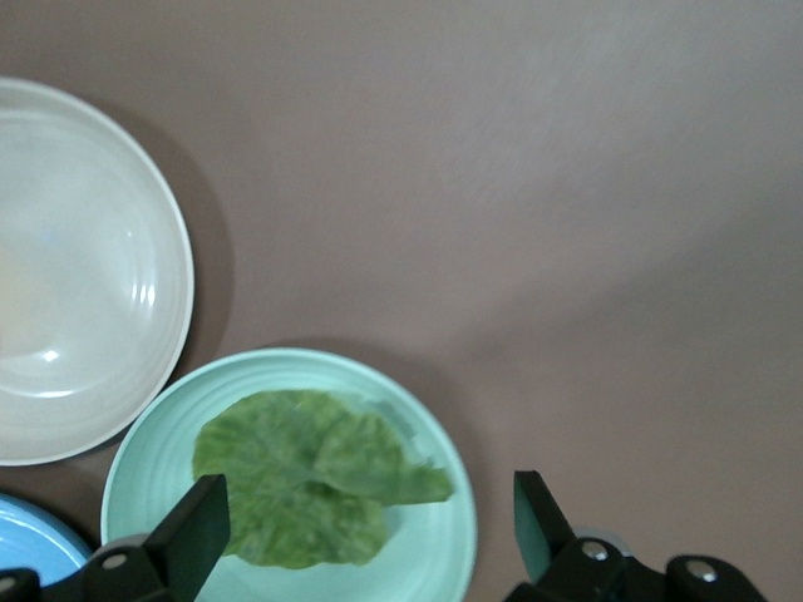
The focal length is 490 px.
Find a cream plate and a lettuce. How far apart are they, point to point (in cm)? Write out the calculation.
Cream plate: pixel (75, 275), depth ≈ 26.9 cm
Lettuce: pixel (308, 478), depth ≈ 25.6 cm
Gap across the image ≈ 17.1 cm
Depth gap = 26.9 - 25.6 = 1.3 cm
Distance = √(gap across the image² + depth gap²) = √(17.1² + 1.3²) = 17.1 cm
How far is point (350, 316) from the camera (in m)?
0.270
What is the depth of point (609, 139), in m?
0.257
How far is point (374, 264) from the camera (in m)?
0.268
